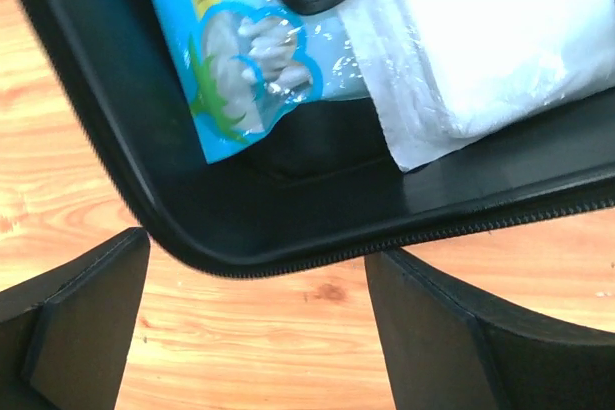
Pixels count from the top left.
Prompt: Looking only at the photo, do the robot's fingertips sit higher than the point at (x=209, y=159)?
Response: no

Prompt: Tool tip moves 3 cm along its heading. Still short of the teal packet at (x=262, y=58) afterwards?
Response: yes

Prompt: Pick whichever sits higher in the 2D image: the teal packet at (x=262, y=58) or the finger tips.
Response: the teal packet at (x=262, y=58)

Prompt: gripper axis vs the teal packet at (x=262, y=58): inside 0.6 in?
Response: no

